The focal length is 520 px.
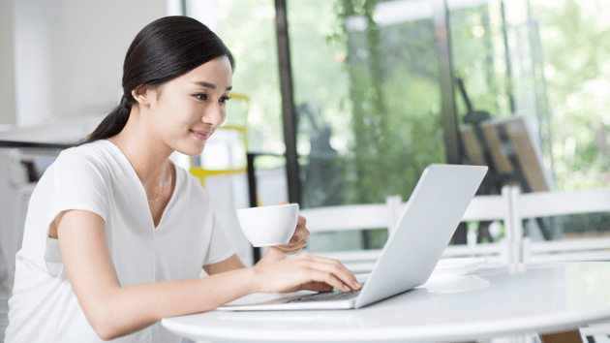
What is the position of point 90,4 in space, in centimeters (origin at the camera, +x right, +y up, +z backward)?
(-100, 78, -244)

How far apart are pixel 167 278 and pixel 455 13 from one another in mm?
2589

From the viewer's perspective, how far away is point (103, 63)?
2.43 metres

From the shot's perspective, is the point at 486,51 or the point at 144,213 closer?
the point at 144,213

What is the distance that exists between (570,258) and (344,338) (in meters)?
1.77

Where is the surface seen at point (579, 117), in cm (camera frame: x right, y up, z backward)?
(173, 34, -329)

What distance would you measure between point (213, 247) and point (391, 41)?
7.32ft

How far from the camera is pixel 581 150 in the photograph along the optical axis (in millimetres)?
3279

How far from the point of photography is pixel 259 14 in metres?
3.62

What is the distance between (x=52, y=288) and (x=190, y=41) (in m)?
0.56

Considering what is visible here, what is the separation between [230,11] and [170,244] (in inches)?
116

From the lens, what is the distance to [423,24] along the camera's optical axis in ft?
10.0

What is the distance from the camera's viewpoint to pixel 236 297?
0.72m

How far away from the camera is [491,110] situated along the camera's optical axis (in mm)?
3230

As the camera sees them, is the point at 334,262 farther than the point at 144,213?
No

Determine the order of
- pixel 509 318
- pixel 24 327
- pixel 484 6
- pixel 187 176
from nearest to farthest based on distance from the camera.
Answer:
pixel 509 318 → pixel 24 327 → pixel 187 176 → pixel 484 6

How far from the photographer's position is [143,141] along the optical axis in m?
1.16

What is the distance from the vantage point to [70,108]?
212 centimetres

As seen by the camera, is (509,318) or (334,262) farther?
(334,262)

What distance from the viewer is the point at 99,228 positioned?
83cm

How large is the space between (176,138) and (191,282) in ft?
1.53

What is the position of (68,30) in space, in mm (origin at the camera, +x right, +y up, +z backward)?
(-979, 583, -2162)

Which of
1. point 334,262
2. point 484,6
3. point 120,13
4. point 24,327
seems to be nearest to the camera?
point 334,262
